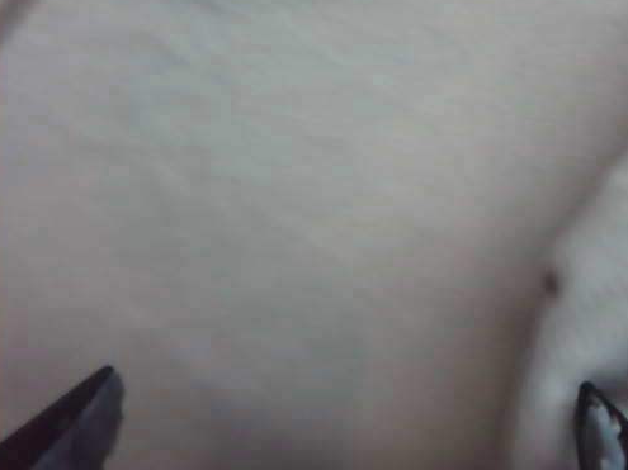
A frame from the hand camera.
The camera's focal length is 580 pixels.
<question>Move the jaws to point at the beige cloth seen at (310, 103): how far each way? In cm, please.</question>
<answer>left by 2.2, then up by 0.3</answer>
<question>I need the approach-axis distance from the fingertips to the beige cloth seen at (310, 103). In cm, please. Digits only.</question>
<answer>10.3</answer>
